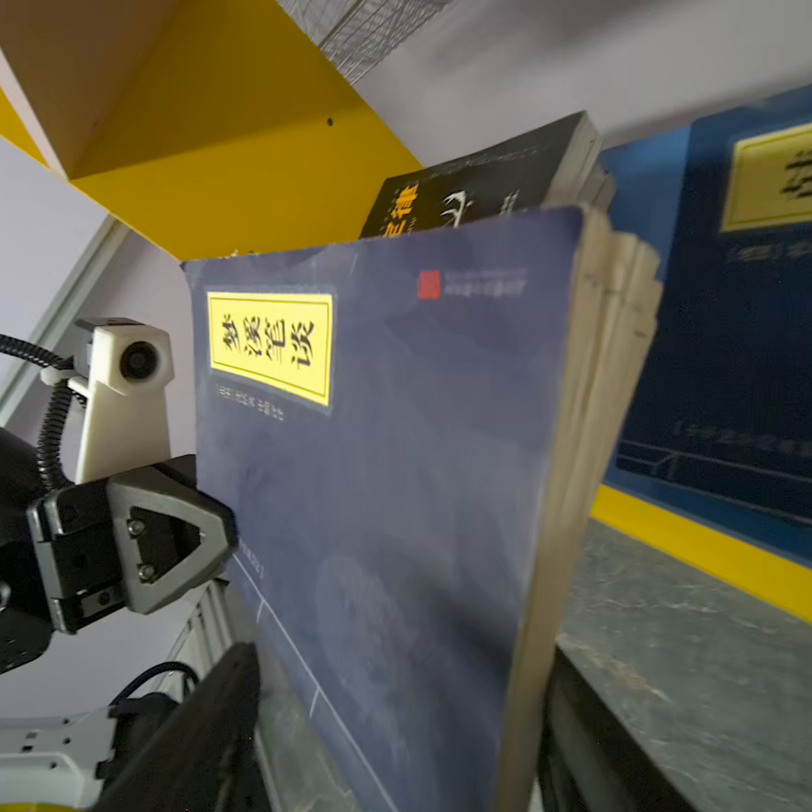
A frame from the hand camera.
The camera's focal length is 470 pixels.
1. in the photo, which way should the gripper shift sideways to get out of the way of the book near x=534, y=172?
Left.
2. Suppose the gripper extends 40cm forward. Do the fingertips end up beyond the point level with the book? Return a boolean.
True
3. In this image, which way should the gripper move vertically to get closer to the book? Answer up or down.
Up.
